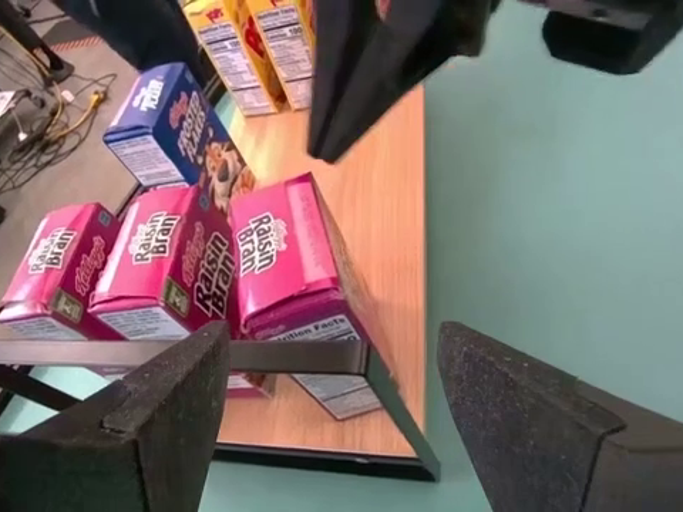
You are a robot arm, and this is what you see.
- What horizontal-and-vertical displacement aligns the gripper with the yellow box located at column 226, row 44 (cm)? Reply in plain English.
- 7.0 centimeters to the left and 9.7 centimeters up, roughly.
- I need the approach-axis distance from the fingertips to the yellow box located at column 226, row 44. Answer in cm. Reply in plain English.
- 35.1 centimeters in the pointing direction.
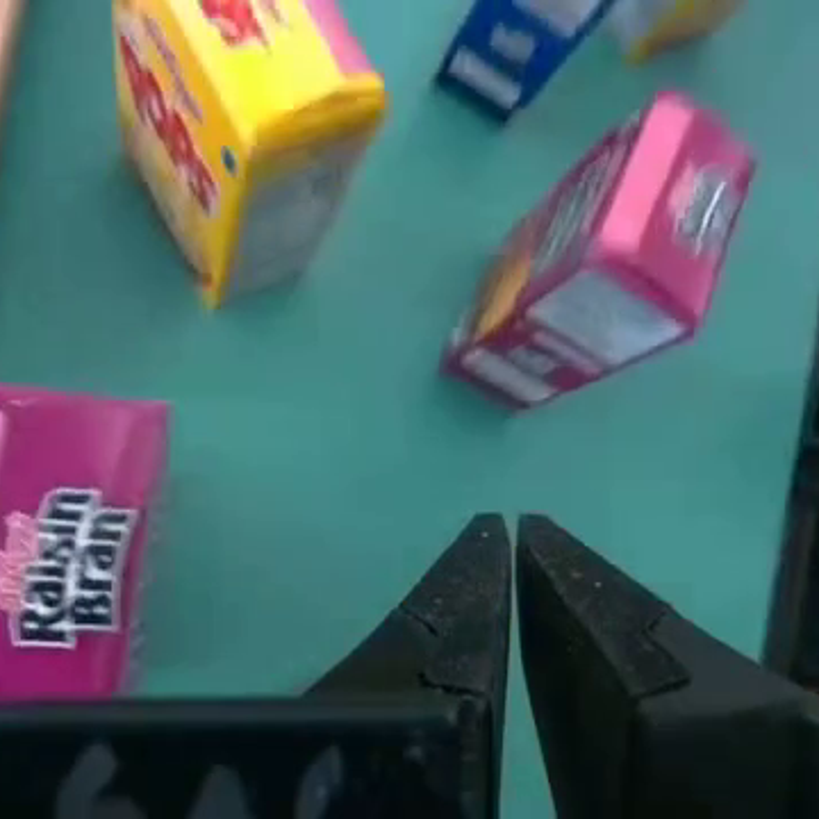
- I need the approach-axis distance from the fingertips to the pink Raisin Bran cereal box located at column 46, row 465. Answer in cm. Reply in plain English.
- 3.5 centimeters in the pointing direction.
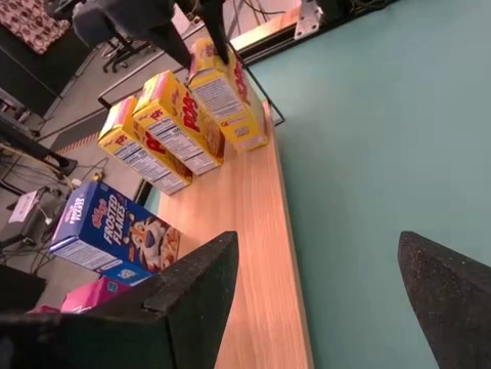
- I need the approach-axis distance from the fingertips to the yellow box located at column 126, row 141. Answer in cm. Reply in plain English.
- 29.5 centimeters in the pointing direction.
